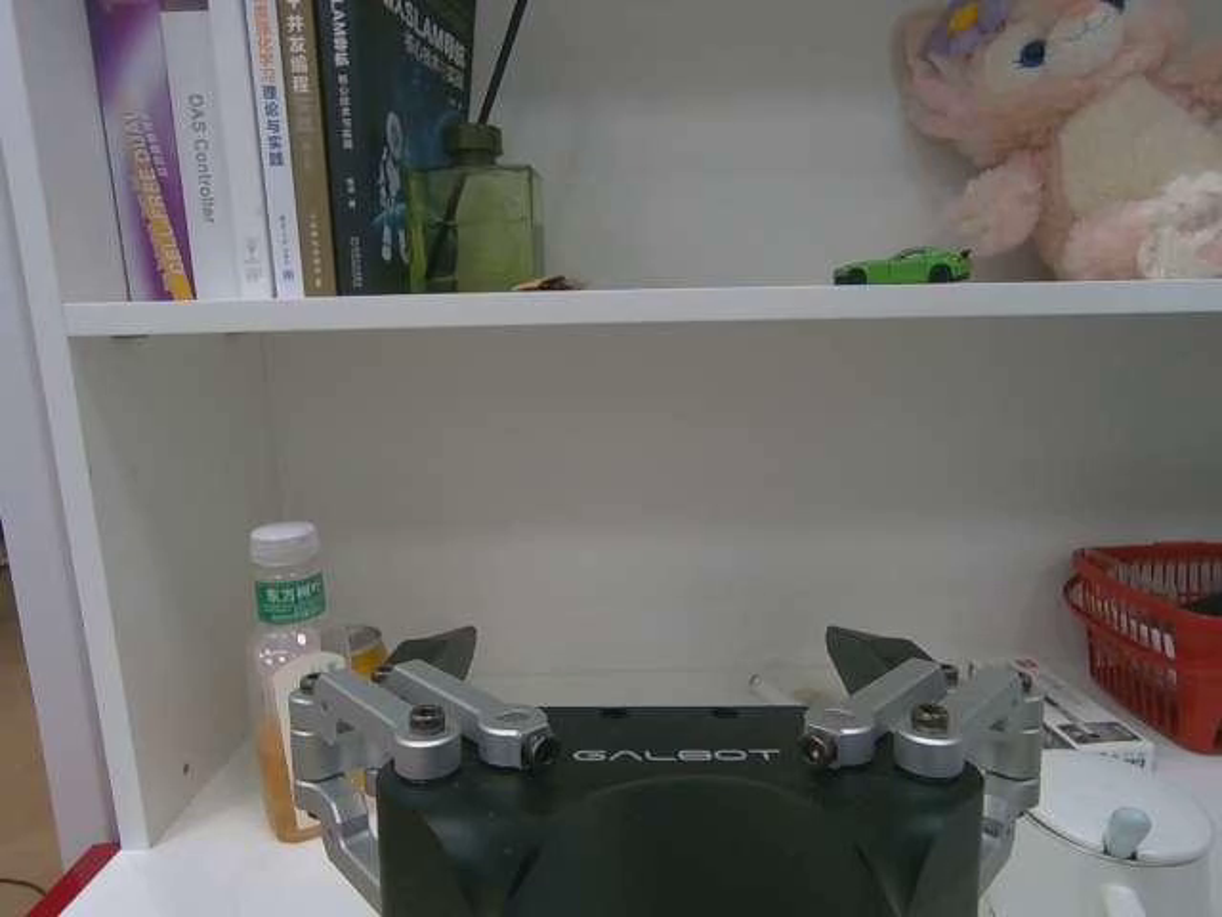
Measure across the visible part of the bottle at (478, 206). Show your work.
Actual span ≈ 8.9 cm
Endpoints: (411, 208), (539, 206)
Span in the image = √((539 − 411)² + (208 − 206)²) = 128 px
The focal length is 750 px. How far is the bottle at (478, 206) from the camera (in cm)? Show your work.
Depth = focal length × actual span / span in the image = 750 × 8.9 / 128 = 52.1 cm
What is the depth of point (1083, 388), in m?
0.667
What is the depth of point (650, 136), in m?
0.625
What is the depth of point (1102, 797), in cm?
36.1
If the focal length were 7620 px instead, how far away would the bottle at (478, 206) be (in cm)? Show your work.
Depth = focal length × actual span / span in the image = 7620 × 8.9 / 128 = 529.8 cm
